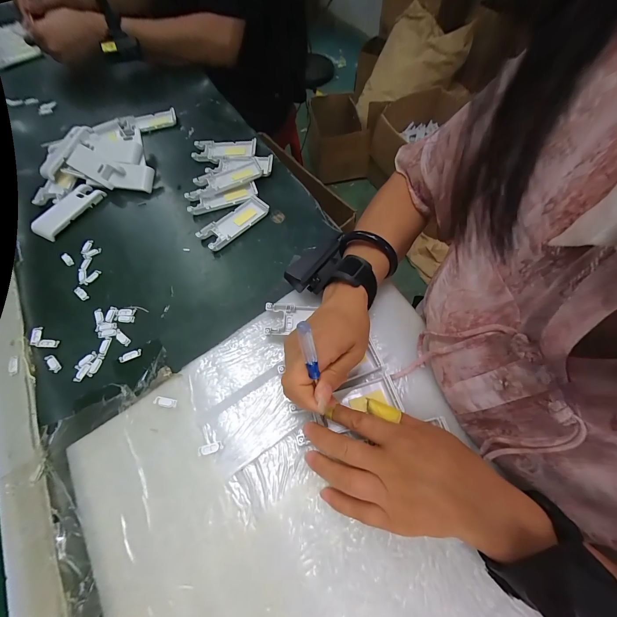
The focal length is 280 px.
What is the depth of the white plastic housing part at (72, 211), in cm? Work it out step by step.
Opposite edges: (42, 237), (99, 189)
True size ≈ 11.1 cm
Size in the image = √((99 − 42)² + (237 − 189)²) = 75 px
Depth = focal length × true size ÷ size in the image = 280 × 11.1 ÷ 75 = 41.4 cm
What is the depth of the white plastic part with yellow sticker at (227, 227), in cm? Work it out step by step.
Opposite edges: (207, 247), (265, 203)
True size ≈ 10.5 cm
Size in the image = √((265 − 207)² + (247 − 203)²) = 73 px
Depth = focal length × true size ÷ size in the image = 280 × 10.5 ÷ 73 = 40.3 cm
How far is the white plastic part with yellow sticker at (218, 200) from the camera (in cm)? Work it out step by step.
Opposite edges: (188, 211), (257, 189)
True size ≈ 11.0 cm
Size in the image = √((257 − 188)² + (211 − 189)²) = 72 px
Depth = focal length × true size ÷ size in the image = 280 × 11.0 ÷ 72 = 42.8 cm
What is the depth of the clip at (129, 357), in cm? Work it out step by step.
Opposite edges: (118, 360), (141, 351)
True size ≈ 2.8 cm
Size in the image = √((141 − 118)² + (360 − 351)²) = 25 px
Depth = focal length × true size ÷ size in the image = 280 × 2.8 ÷ 25 = 31.4 cm
